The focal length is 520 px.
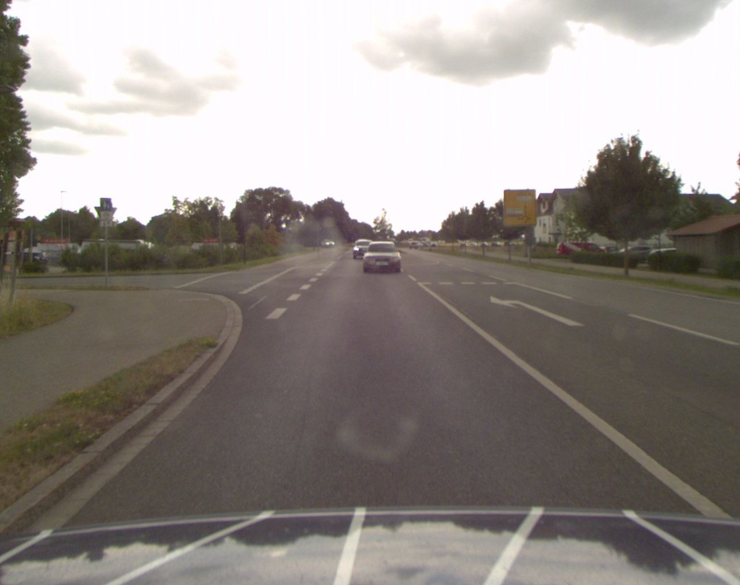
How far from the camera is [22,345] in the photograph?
28.9ft

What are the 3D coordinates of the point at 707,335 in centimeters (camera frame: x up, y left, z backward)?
(-66, -545, -866)

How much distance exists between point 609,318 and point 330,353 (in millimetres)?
5815

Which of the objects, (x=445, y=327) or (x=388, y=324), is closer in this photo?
(x=445, y=327)

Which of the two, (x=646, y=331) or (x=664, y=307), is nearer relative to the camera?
(x=646, y=331)

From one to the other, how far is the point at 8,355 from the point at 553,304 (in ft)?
35.7

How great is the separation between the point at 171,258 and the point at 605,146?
85.7 feet

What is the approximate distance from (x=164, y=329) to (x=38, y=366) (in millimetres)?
3051

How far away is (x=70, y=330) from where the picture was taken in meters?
10.3

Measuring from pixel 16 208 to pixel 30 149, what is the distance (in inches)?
116

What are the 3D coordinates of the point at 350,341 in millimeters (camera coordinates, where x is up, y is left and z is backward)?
(-784, 324, -8707)

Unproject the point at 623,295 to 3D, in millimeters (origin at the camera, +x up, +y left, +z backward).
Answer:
(-38, -6954, -14575)

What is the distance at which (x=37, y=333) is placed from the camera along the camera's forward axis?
9977mm

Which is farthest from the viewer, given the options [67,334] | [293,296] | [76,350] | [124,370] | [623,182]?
[623,182]

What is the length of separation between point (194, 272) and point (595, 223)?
71.8ft

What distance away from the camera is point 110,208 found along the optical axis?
1818 cm

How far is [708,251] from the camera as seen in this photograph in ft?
106

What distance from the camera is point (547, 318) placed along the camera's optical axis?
1034 cm

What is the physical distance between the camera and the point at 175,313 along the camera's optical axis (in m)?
12.4

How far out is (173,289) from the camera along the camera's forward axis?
743 inches

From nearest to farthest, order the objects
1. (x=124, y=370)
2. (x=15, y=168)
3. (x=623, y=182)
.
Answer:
(x=124, y=370) → (x=15, y=168) → (x=623, y=182)

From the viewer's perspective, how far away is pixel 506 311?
11371 mm
